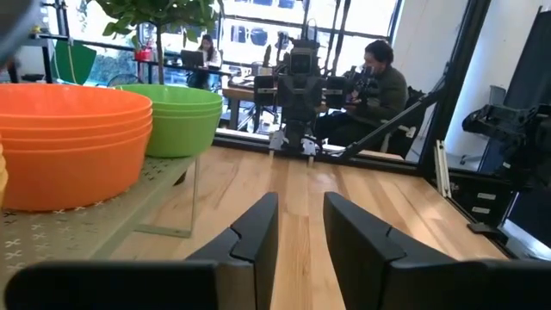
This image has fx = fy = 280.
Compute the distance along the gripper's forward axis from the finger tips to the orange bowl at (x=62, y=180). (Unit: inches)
2.1 inches more.
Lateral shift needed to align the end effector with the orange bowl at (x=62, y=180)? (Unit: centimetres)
Something like 13.8 centimetres left.
